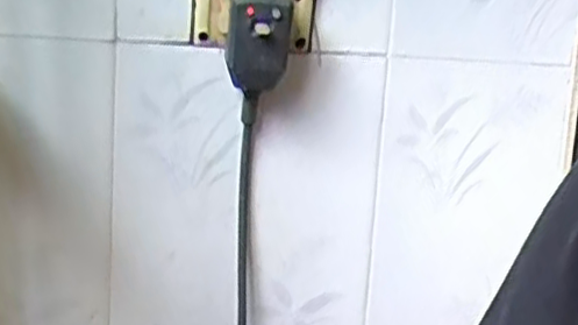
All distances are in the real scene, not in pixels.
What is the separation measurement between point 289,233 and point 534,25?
0.248 meters

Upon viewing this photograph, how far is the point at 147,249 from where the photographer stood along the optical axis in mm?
574

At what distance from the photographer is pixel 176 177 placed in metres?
0.564

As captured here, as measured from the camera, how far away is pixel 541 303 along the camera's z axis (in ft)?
0.887

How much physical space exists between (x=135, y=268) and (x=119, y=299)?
28mm

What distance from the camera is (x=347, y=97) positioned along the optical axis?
0.584m

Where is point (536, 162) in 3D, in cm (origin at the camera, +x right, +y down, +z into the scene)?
(19.6, 0.0, 62.9)

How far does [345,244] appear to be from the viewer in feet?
1.999

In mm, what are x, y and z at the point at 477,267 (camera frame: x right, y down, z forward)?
(151, 84, 635)

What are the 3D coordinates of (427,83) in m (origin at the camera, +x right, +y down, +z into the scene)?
(0.105, -0.060, 0.602)

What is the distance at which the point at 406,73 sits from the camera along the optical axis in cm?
59.8

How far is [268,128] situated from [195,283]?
13.1cm

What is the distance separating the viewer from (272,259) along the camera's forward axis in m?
0.590

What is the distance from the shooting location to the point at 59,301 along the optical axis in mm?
568

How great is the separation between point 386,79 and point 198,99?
0.469ft

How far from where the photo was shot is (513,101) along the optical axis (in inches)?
24.38

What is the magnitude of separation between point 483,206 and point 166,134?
0.256 metres

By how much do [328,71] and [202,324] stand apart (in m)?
0.212

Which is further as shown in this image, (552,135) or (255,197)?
(552,135)
